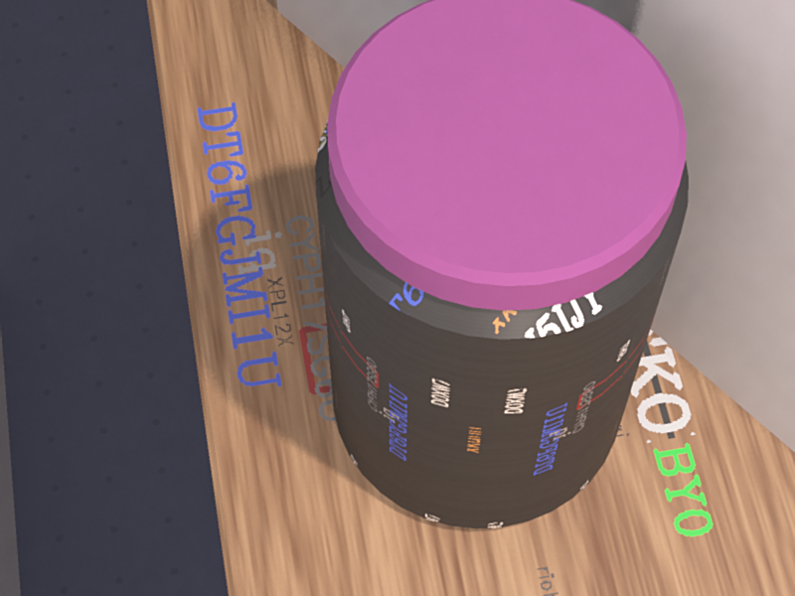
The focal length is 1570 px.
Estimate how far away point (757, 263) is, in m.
0.419
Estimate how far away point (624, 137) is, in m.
0.347
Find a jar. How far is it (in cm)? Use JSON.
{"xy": [494, 249], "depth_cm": 33.4}
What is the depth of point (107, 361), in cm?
128.6
